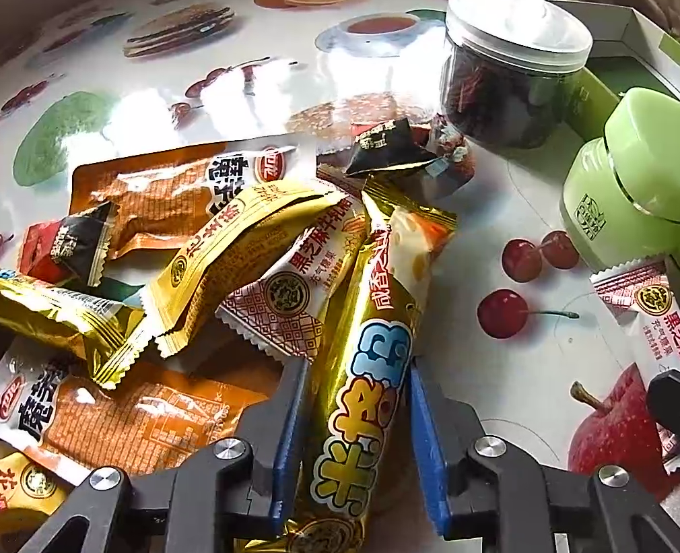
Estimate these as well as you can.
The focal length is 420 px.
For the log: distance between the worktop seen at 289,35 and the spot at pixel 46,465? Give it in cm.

Just about 27.8 centimetres.

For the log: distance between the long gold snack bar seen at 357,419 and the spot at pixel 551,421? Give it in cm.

Just about 7.1 centimetres.

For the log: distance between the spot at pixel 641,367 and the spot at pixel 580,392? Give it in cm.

Just about 2.5 centimetres.

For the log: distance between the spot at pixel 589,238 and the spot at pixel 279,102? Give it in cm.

Just about 16.6 centimetres.

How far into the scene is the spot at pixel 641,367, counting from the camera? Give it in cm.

The camera is 10.8 centimetres from the spot at pixel 641,367.

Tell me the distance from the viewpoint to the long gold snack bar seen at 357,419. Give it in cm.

Roughly 10.3 centimetres.

